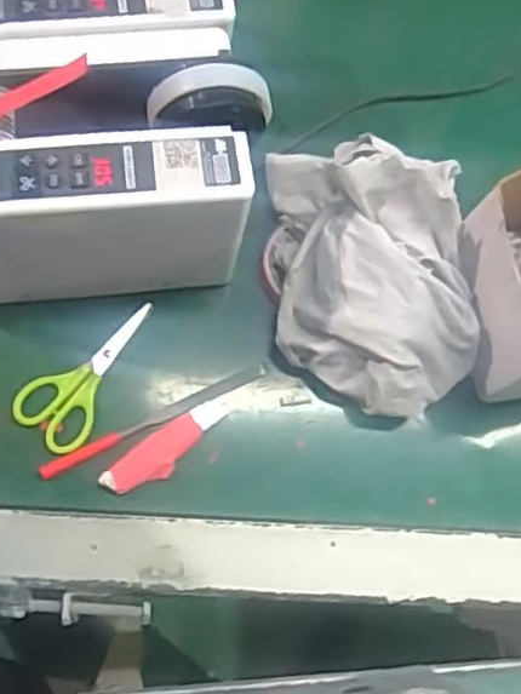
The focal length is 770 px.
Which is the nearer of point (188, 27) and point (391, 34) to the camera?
point (188, 27)

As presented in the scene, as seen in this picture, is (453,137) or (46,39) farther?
(453,137)

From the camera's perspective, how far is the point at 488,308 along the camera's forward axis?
574 millimetres

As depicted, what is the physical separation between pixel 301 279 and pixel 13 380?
225mm

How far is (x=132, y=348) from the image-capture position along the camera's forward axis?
1.925ft

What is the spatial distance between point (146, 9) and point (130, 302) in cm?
21.3

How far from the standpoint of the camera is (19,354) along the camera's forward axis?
0.56m

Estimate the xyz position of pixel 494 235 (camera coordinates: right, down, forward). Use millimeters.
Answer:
(159, -79, 552)

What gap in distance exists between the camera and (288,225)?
2.003ft

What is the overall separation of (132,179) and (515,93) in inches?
15.29

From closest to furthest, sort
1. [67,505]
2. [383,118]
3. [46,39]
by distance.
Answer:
[46,39]
[67,505]
[383,118]

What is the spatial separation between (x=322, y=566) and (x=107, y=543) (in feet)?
0.49

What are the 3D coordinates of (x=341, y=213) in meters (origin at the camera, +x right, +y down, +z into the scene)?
(0.057, -0.099, 0.574)

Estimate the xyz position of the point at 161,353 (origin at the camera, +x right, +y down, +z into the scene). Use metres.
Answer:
(-0.078, 0.004, 0.588)

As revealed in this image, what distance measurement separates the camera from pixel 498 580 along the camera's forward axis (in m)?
0.57

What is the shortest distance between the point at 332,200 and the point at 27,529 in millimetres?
330

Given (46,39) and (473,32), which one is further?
(473,32)

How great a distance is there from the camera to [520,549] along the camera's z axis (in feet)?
1.89

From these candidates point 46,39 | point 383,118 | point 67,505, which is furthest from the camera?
point 383,118

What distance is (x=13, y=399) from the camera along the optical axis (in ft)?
1.82

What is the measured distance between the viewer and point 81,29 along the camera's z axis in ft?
1.61

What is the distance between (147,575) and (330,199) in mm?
309

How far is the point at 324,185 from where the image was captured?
606 millimetres
